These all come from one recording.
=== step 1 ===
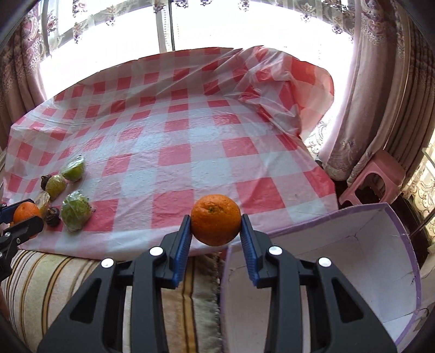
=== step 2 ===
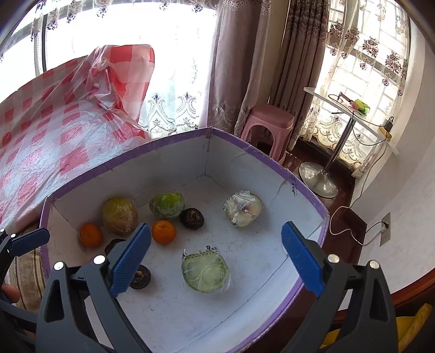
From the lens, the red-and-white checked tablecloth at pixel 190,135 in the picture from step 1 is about 0.32 m away.
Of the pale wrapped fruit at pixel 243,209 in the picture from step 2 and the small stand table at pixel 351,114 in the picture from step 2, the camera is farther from the small stand table.
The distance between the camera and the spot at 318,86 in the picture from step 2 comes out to 1.03 m.
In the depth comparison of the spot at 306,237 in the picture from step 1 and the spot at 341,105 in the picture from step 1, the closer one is the spot at 306,237 in the picture from step 1.
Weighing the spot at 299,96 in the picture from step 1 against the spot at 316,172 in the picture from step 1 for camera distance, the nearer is the spot at 316,172 in the picture from step 1.
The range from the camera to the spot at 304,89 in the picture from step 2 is 0.79 m.
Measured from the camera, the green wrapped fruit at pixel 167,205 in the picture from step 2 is 0.24 m away.
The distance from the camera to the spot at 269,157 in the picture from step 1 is 0.27 m.
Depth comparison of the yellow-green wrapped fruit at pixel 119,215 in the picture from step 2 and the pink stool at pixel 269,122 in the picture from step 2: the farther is the pink stool.
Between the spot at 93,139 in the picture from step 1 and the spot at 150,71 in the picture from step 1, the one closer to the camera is the spot at 93,139 in the picture from step 1.
